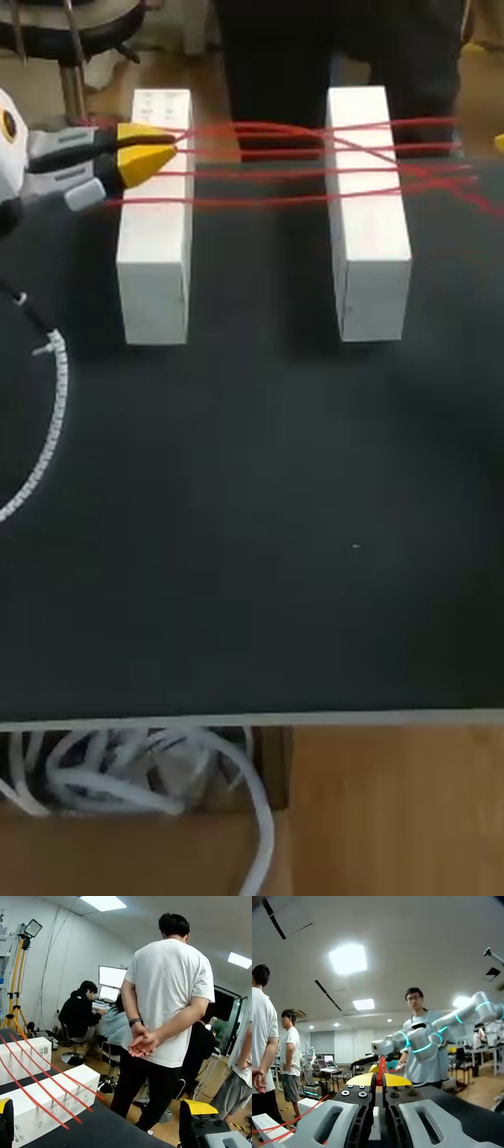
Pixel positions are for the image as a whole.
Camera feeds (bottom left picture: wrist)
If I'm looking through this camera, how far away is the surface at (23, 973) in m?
about 1.98 metres

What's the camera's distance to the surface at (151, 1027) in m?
about 0.71 metres

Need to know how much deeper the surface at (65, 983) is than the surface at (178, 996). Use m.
about 2.18 metres

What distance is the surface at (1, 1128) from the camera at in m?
about 0.04 metres

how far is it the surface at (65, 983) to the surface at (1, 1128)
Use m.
about 3.15 metres

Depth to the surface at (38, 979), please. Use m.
about 2.28 metres

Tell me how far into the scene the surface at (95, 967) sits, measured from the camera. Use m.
about 3.46 metres

